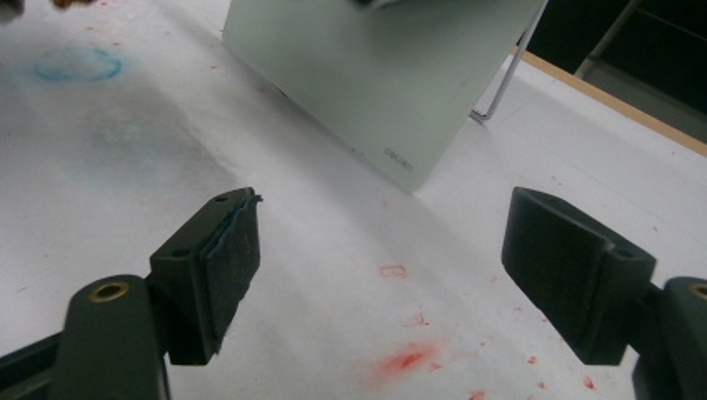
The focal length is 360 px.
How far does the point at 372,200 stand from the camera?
0.701 feet

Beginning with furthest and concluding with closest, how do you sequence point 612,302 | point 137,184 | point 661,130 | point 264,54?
point 661,130
point 264,54
point 137,184
point 612,302

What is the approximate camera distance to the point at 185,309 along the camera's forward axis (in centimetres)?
6.7

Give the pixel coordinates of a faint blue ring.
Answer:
(74,62)

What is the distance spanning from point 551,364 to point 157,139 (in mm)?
239

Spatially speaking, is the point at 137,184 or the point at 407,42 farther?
the point at 407,42

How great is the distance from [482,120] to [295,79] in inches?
6.07

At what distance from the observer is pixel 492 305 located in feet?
0.597

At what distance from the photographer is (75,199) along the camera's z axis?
0.568ft

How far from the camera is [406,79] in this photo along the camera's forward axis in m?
0.213

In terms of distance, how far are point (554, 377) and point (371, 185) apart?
13.3 cm

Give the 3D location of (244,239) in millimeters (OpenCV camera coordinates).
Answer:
(-27, 10, 90)

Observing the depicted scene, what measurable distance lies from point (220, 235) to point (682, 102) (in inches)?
65.96

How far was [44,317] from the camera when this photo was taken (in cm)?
13.7

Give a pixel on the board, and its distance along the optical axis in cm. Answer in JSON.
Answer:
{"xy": [376, 75], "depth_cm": 22.3}

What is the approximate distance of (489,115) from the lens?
294 mm

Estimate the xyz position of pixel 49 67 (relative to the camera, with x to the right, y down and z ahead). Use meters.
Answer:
(-0.197, -0.086, 0.234)

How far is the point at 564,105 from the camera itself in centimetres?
35.4

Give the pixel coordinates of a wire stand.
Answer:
(502,85)

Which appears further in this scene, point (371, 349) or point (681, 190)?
point (681, 190)
